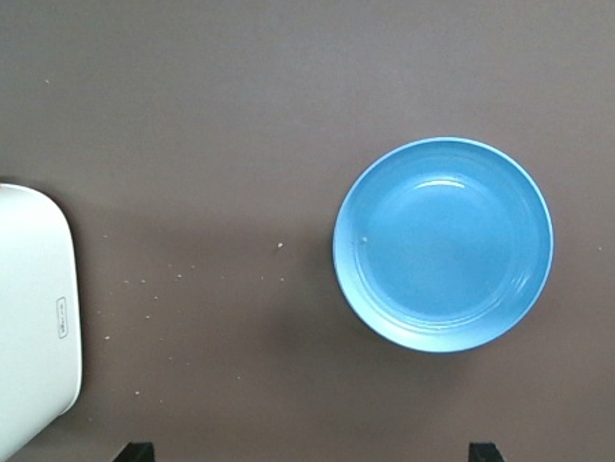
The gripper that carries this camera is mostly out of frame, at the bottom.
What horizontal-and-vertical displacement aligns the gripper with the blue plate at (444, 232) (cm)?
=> 10.1 centimetres to the right / 5.2 centimetres up
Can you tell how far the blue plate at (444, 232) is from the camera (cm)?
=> 49.5 centimetres
